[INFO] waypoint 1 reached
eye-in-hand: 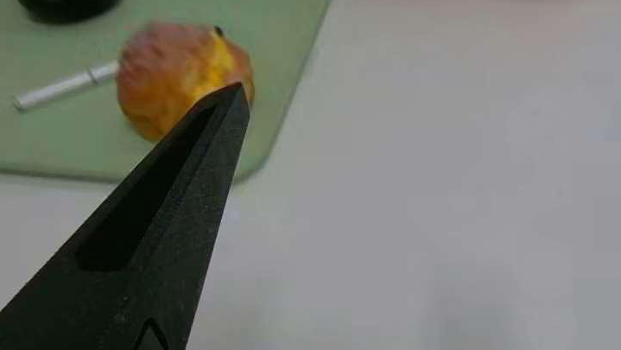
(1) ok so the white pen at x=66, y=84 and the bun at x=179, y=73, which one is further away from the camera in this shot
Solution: The white pen
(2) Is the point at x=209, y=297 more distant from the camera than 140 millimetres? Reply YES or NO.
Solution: YES
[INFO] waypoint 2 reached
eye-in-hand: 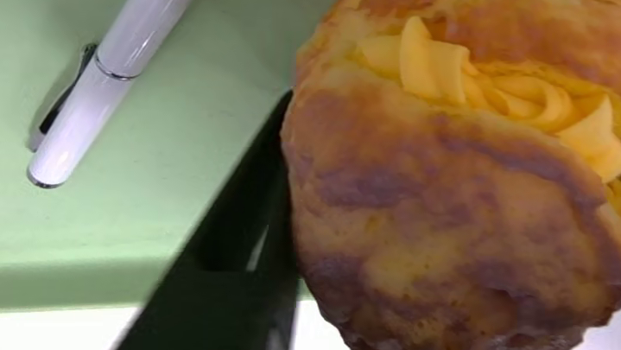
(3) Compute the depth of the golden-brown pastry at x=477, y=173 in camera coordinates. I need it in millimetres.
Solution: Roughly 72 millimetres
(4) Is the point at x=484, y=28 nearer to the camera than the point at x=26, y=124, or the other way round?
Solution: The point at x=484, y=28
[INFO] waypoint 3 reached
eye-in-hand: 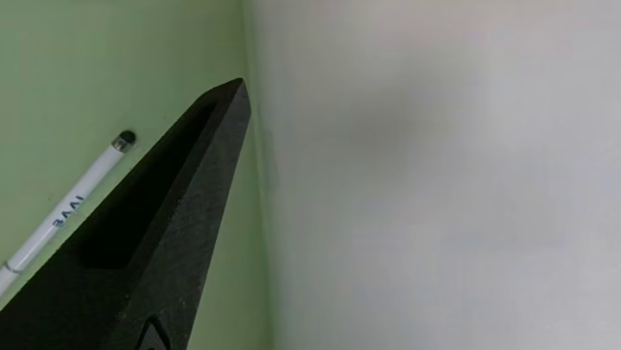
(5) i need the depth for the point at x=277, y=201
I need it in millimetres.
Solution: Roughly 312 millimetres
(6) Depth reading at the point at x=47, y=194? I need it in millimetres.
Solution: Roughly 337 millimetres
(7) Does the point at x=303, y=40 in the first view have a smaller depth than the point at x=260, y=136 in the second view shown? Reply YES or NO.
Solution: NO
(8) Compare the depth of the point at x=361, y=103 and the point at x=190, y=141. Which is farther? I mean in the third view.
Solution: The point at x=361, y=103
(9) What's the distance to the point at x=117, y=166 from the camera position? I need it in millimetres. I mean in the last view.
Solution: Roughly 328 millimetres
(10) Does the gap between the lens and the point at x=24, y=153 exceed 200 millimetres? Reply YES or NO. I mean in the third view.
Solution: YES
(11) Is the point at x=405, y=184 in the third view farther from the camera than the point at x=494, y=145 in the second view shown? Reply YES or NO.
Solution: YES
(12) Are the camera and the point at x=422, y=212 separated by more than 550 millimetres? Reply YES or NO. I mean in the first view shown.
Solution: NO
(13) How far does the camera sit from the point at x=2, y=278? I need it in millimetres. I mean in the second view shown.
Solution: Roughly 200 millimetres
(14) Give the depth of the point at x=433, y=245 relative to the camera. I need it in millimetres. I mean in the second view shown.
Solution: Roughly 76 millimetres
